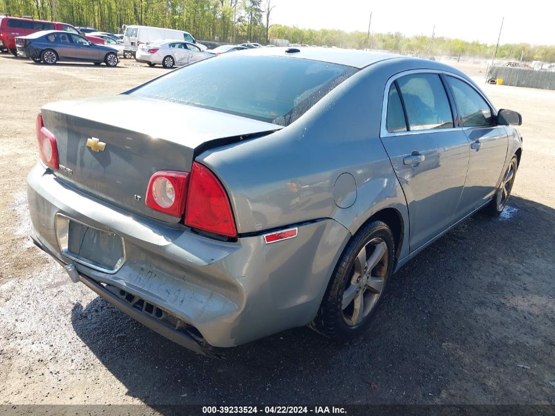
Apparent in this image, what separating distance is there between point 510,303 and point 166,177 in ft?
9.18

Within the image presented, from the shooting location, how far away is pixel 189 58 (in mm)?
24844

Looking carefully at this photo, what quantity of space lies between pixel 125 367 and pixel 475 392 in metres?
1.93

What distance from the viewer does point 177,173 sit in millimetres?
1890

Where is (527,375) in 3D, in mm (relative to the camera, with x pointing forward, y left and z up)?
(2551, -1475, -987)

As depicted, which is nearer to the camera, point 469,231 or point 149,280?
point 149,280

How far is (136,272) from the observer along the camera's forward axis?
2033 millimetres

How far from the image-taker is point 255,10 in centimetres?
7219

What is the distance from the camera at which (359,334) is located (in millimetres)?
2713

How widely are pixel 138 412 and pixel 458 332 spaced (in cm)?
205

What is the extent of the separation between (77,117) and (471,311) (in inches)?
114

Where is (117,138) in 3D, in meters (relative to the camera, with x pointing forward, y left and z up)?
(2.07, 0.76, 0.33)

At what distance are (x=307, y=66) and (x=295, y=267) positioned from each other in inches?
57.1

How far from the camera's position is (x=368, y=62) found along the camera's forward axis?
9.23ft

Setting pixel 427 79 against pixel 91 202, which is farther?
pixel 427 79

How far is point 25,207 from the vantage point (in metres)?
4.33

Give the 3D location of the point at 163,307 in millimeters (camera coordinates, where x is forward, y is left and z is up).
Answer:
(1921, 507, -443)

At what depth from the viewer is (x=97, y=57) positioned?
2205 centimetres

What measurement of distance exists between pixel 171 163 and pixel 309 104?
2.87ft

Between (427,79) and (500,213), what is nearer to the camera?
(427,79)

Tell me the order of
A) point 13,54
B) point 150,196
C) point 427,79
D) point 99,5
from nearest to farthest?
1. point 150,196
2. point 427,79
3. point 13,54
4. point 99,5

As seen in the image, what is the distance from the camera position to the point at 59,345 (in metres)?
2.50

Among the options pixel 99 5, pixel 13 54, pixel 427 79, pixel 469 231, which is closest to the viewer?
pixel 427 79
